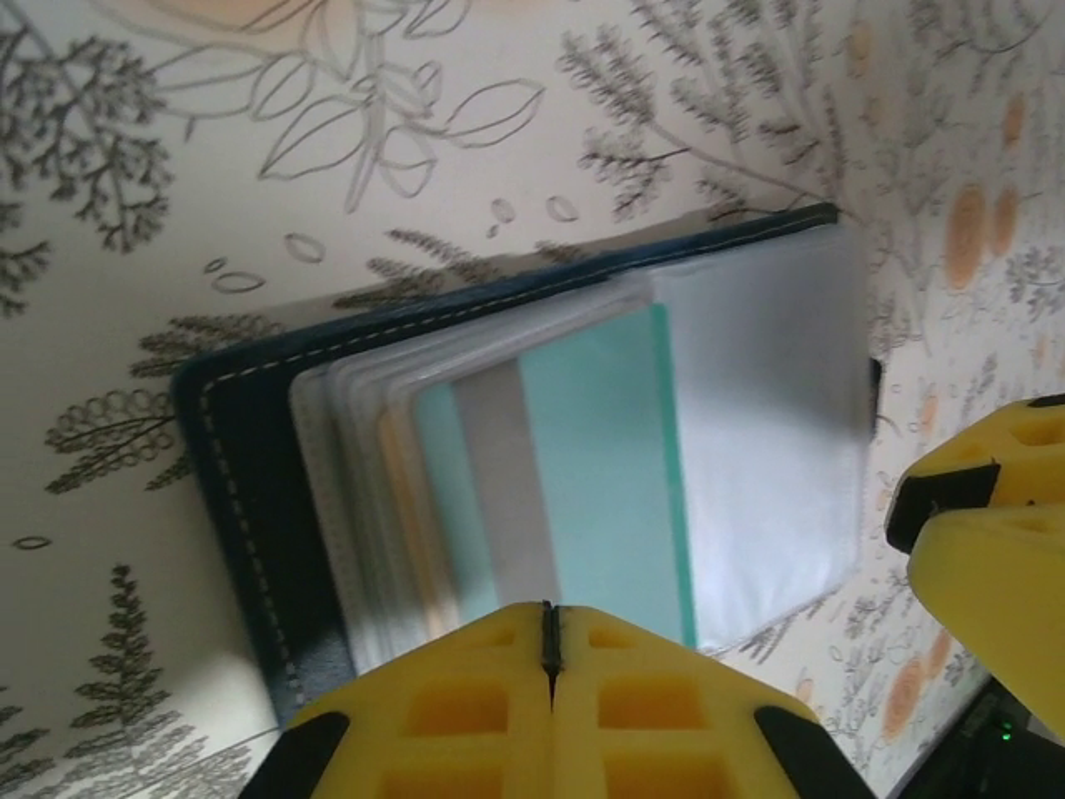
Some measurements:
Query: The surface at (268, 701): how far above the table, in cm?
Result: 0.0 centimeters
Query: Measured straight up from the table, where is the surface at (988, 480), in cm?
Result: 5.9 centimeters
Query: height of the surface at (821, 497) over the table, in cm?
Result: 1.6 centimeters
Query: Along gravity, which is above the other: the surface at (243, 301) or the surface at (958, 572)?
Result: the surface at (958, 572)
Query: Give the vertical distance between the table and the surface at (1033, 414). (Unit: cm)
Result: 5.9 centimeters
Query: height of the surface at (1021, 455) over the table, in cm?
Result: 6.2 centimeters
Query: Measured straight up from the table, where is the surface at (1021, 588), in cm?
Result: 7.1 centimeters
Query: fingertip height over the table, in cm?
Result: 2.9 centimeters
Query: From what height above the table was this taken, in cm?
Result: 9.3 centimeters
